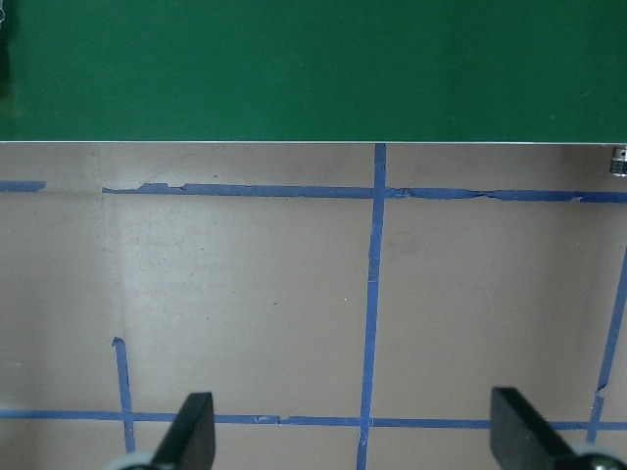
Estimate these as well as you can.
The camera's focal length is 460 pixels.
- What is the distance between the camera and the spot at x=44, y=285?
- 433 millimeters
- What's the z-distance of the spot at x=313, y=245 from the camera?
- 422 millimeters
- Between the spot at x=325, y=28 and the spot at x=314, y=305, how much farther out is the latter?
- 125 millimeters
